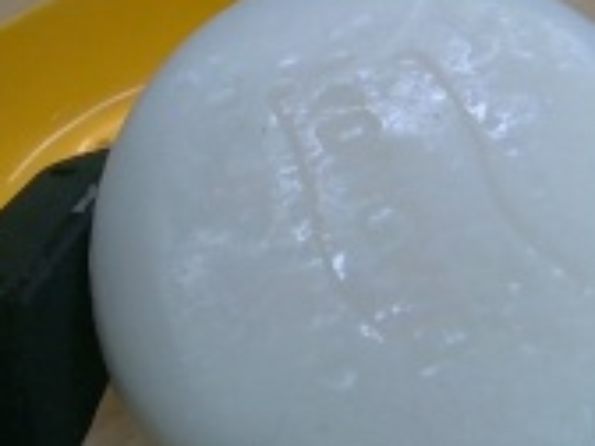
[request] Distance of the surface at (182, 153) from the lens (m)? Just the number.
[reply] 0.075
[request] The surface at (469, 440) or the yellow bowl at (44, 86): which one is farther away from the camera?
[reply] yellow bowl at (44, 86)
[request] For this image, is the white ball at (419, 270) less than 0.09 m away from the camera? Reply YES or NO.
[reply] YES
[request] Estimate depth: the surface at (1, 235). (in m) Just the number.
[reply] 0.076
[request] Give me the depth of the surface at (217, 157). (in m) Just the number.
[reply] 0.074
